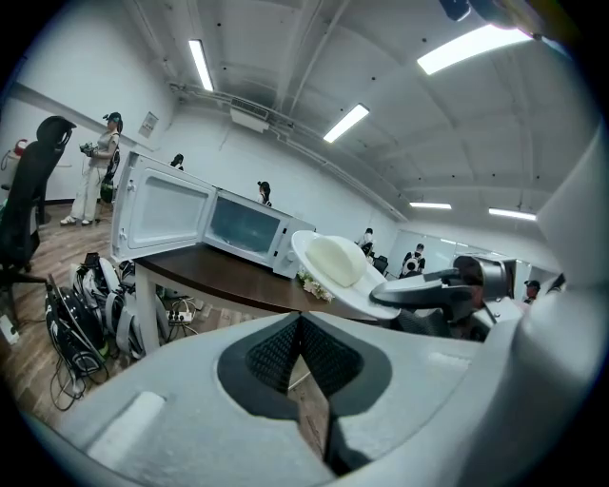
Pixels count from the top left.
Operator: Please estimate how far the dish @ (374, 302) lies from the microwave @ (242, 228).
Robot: 1.9 ft
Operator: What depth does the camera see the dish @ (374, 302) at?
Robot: 0.5 ft
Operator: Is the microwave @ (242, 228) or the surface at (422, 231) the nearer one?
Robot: the microwave @ (242, 228)
